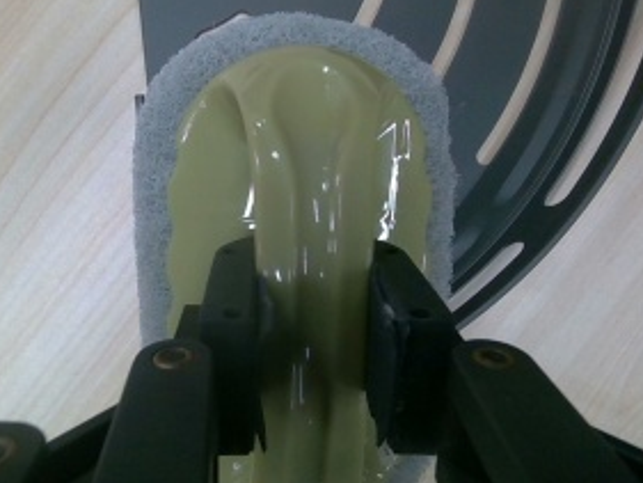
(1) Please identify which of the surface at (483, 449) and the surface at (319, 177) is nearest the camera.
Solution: the surface at (483, 449)
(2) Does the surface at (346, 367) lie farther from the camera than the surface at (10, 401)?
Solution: no
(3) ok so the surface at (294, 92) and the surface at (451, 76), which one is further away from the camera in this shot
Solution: the surface at (451, 76)
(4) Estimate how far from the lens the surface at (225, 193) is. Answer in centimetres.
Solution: 10.7 cm
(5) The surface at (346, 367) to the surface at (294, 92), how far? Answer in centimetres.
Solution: 5.3 cm
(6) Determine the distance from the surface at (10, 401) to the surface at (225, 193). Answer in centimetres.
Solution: 17.0 cm
